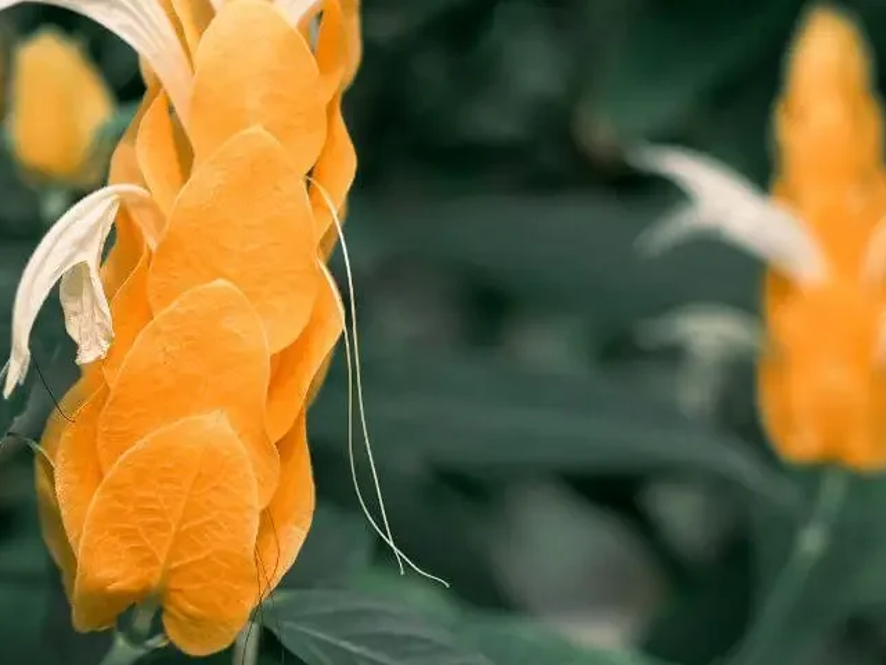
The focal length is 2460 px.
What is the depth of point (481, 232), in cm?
66.9
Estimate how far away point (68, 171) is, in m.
0.481
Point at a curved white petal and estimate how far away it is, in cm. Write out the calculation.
Pixel: (74, 276)
Edge pixels: (7, 396), (112, 184)
Apparent size = √((112 − 7)² + (396 − 184)²) = 237 px
Physical size ≈ 3.1 cm
Depth = focal length × physical size / apparent size = 2460 × 3.1 / 237 = 32.2 cm
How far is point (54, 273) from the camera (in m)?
0.320
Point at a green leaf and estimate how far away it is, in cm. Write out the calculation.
Pixel: (530, 424)
Edge pixels: (326, 394), (791, 488)
Apparent size = √((791 − 326)² + (488 − 394)²) = 474 px
Physical size ≈ 10.4 cm
Depth = focal length × physical size / apparent size = 2460 × 10.4 / 474 = 54.0 cm
